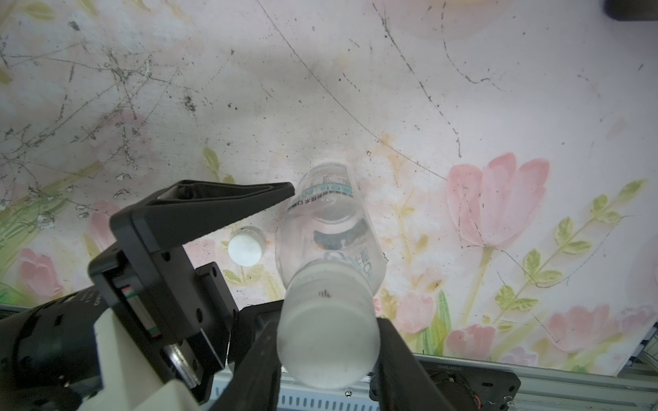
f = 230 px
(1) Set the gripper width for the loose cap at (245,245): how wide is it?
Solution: roughly 3.9 centimetres
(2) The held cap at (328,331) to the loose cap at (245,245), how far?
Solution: roughly 19.9 centimetres
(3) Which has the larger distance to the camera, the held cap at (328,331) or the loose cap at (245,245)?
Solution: the loose cap
